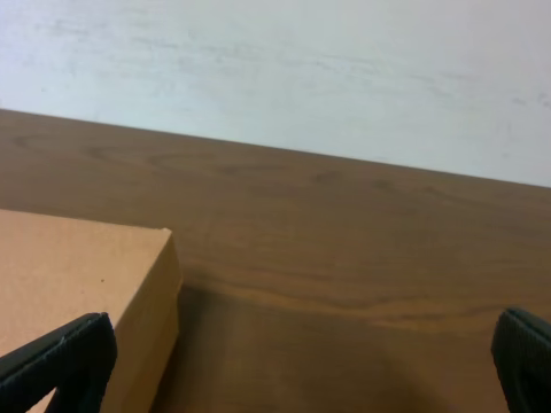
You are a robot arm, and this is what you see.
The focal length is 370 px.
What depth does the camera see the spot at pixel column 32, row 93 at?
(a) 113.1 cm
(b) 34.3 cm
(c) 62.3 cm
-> c
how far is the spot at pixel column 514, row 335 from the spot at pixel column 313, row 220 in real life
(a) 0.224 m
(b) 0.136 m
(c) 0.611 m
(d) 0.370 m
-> d
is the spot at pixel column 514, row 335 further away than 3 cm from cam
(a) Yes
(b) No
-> a
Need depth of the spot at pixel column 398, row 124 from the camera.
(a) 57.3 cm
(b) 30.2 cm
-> a
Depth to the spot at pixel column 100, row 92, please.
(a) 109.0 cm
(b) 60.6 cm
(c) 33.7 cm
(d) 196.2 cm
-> b
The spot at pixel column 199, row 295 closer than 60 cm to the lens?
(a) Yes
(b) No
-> a
